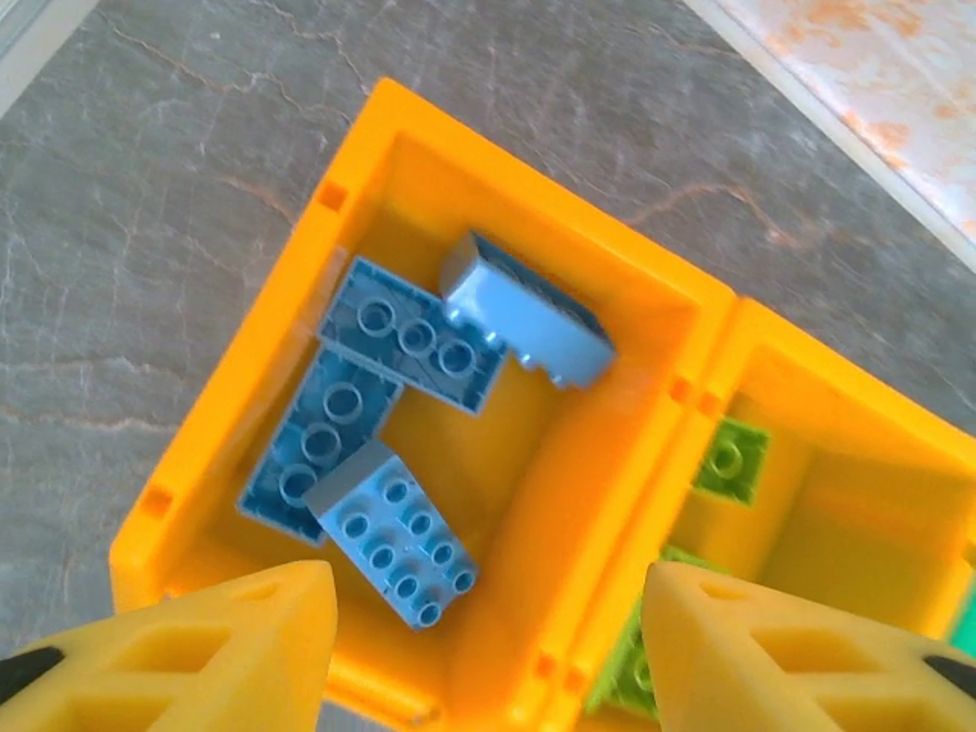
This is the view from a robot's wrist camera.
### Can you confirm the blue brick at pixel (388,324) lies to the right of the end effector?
No

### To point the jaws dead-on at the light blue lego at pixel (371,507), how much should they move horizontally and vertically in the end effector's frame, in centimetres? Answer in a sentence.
The gripper should go 3.8 centimetres to the left and 5.5 centimetres down.

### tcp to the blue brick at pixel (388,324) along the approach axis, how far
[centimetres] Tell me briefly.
About 12.7 centimetres along the axis.

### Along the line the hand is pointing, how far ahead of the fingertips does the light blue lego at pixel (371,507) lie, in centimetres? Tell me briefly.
That'd be 8.7 centimetres.

